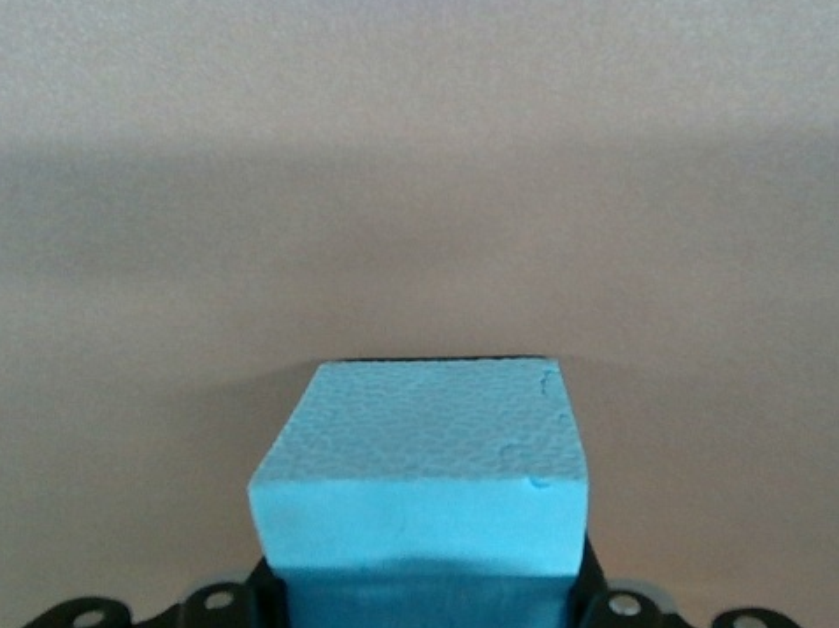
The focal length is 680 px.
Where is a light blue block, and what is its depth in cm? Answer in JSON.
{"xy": [418, 492], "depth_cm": 11.7}
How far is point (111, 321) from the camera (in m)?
0.17
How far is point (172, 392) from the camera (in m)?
0.18
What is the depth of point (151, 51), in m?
0.15
